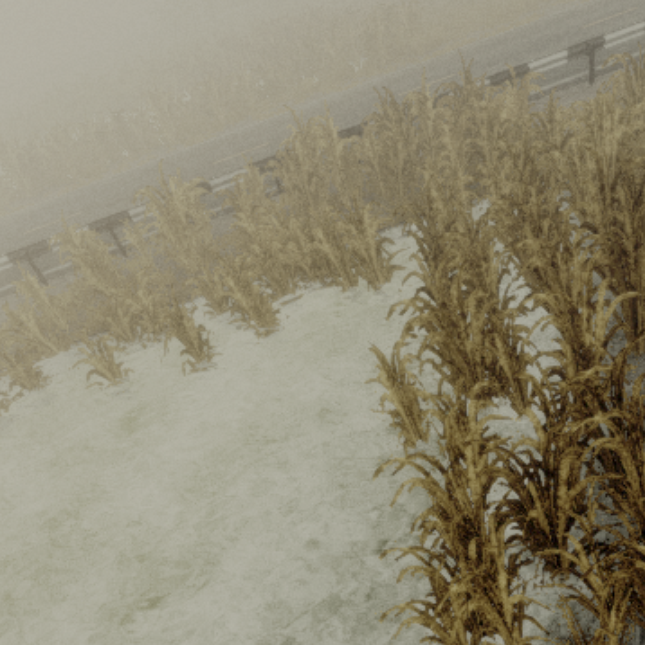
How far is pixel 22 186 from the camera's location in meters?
22.9

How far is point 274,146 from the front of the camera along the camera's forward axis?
17.8m

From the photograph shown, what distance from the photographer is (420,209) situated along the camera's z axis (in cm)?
956

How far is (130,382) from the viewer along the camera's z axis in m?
11.2

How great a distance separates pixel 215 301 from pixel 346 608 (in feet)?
22.5

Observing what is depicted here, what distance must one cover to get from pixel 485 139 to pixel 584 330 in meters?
6.37

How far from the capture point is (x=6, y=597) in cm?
744

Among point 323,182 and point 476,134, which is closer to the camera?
point 476,134

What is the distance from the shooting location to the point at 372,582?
224 inches

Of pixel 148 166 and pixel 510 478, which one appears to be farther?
pixel 148 166

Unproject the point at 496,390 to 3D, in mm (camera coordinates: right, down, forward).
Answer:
(1946, 781, 6288)

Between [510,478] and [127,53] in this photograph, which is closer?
[510,478]

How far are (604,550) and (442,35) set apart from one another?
78.9ft

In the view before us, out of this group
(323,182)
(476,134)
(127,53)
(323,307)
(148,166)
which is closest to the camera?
(323,307)

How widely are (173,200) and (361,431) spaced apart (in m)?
6.42

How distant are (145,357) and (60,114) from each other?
92.9ft

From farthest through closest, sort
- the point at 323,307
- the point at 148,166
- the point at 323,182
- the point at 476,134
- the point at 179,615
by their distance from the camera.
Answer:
1. the point at 148,166
2. the point at 323,182
3. the point at 476,134
4. the point at 323,307
5. the point at 179,615

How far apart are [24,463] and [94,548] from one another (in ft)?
10.1

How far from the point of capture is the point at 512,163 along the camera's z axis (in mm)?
9368

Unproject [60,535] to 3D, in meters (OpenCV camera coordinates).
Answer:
(-3.80, 3.13, 8.15)

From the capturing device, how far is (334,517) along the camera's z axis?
6.66m

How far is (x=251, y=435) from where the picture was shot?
874cm
